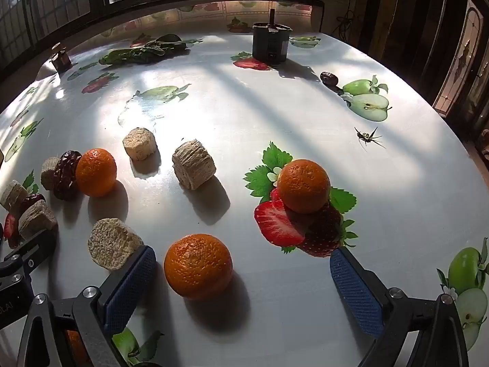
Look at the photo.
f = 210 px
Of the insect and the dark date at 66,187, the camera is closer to the dark date.
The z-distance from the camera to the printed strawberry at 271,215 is 13cm.
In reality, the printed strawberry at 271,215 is 2cm wide.
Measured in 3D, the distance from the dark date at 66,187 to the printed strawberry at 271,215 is 16cm.
